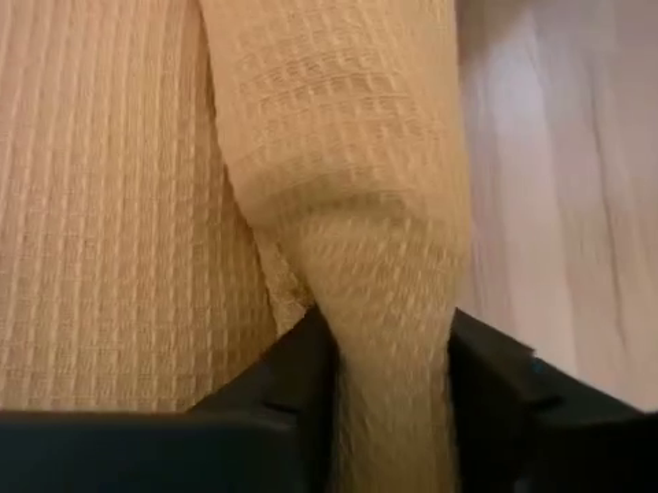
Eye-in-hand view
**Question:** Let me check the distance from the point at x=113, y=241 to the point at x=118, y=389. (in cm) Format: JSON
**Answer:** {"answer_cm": 3.3}

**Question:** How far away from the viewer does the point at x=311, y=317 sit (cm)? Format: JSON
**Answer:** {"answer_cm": 9.2}

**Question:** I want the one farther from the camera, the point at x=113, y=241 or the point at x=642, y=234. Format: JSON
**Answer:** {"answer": "point at x=642, y=234"}

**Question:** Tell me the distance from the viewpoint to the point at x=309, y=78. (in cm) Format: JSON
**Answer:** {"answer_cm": 8.9}

